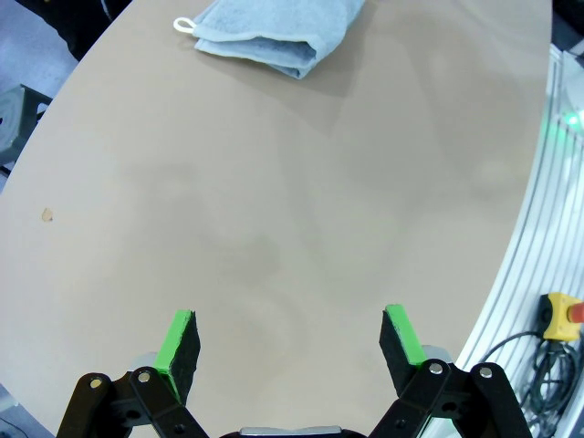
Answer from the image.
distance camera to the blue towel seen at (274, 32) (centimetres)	34
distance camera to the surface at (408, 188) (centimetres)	34
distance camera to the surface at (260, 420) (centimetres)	30
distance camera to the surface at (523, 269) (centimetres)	47
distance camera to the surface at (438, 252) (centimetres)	33
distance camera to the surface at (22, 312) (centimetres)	30
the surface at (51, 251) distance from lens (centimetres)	31
